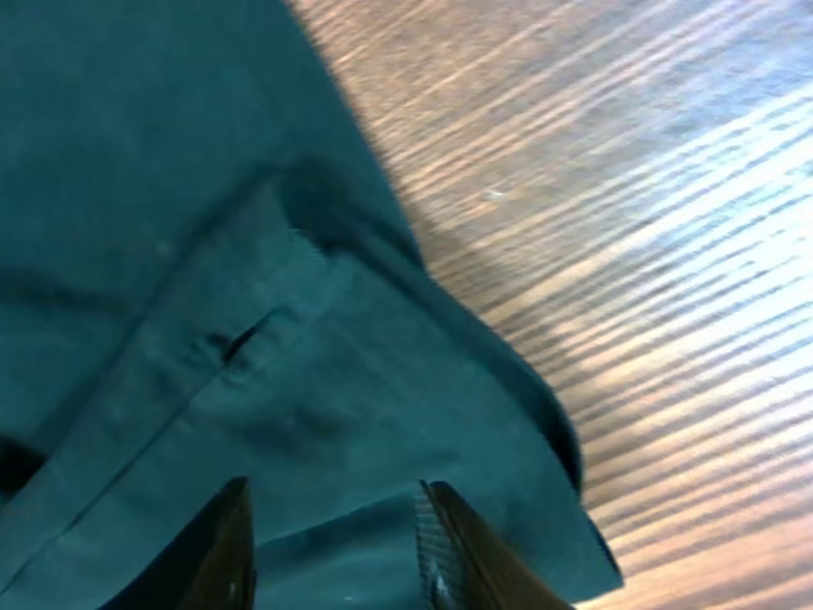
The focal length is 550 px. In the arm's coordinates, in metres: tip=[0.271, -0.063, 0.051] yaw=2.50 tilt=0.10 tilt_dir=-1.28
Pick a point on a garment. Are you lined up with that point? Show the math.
Garment: pixel (136, 316)
Going straight down, the gripper lands at: (365, 351)
Error right in the image ≈ -0.067 m
Error up in the image ≈ 0.006 m
Image right, in the arm's axes = (cos(yaw), sin(yaw)) = (cos(2.50), sin(2.50)) = (-0.801, 0.598)
Image up, in the arm's axes = (-sin(yaw), cos(yaw)) = (-0.598, -0.801)
Move = error right × image right + error up × image up = -0.067 × (-0.801, 0.598) + 0.006 × (-0.598, -0.801) = (0.050, -0.045) m
New position = tip + move = (0.271, -0.063) + (0.050, -0.045) = (0.321, -0.108) m
Length of the move = √(0.050² + (-0.045)²) = 0.067 m
Lined up (within 0.02 m)? 0.067 ≥ 0.02, so no
